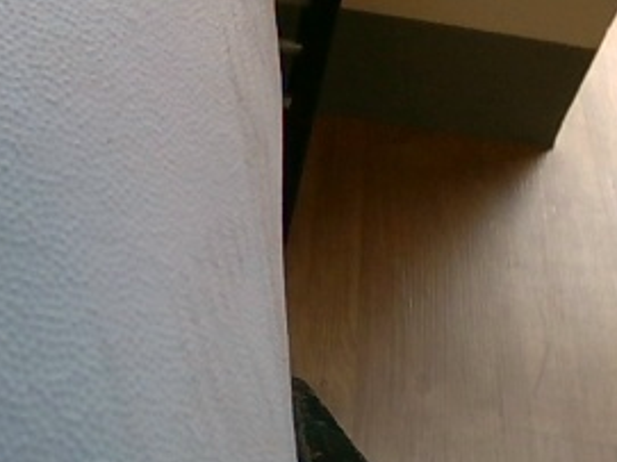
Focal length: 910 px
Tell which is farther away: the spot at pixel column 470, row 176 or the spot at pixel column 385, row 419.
That would be the spot at pixel column 470, row 176.
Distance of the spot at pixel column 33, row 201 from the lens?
59 millimetres from the camera.
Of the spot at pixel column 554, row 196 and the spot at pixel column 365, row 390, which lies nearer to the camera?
The spot at pixel column 365, row 390 is closer to the camera.
